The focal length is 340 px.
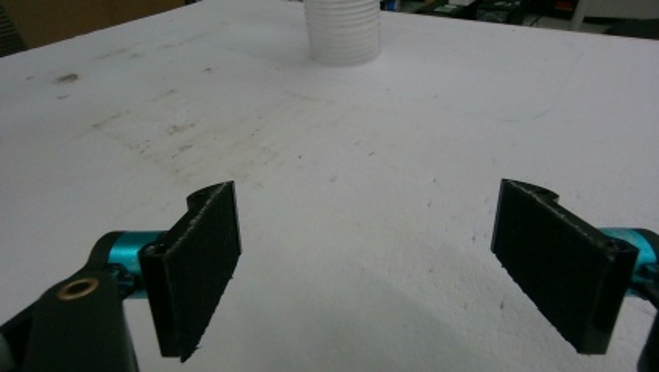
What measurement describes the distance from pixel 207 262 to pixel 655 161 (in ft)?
0.755

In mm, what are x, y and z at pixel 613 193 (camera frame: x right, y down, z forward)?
(140, 4, 166)

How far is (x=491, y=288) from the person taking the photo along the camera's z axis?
0.134 metres

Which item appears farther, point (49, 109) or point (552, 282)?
point (49, 109)

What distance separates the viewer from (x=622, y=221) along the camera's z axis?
0.500ft

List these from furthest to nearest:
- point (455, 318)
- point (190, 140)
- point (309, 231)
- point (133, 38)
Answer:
point (133, 38), point (190, 140), point (309, 231), point (455, 318)

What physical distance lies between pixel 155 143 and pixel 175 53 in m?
0.205

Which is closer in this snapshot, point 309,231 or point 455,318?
point 455,318

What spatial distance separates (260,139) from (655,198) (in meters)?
0.219

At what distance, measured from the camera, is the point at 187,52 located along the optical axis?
0.392 m

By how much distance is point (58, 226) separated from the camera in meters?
0.184

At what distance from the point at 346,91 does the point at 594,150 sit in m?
0.172

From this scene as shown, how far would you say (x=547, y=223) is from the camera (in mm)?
76

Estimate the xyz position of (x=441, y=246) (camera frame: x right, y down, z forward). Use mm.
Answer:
(50, 27, 151)

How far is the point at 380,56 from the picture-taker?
328 mm

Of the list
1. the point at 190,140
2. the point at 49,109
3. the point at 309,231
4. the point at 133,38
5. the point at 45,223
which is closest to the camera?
the point at 309,231

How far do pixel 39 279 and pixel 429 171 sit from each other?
20.1cm

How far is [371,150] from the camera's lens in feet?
0.695

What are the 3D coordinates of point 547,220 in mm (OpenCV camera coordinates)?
(49, 8, 76)

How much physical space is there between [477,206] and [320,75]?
195 mm

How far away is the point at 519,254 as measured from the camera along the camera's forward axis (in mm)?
87

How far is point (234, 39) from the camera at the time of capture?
16.32 inches

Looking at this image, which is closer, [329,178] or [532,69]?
[329,178]
